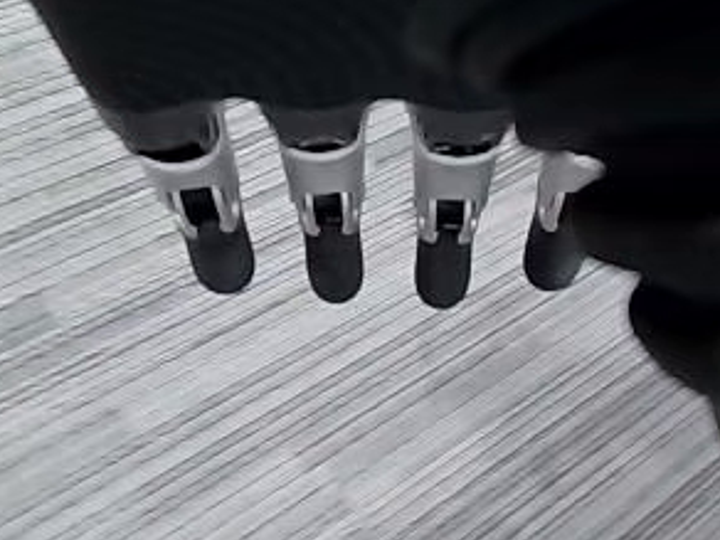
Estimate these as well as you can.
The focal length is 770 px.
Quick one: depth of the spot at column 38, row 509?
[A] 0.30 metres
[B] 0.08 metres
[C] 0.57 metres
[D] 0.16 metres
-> C
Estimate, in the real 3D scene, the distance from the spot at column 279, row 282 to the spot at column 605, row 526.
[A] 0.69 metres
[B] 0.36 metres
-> B
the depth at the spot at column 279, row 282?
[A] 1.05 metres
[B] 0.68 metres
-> B
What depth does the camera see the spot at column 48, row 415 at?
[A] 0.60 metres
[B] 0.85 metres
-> A
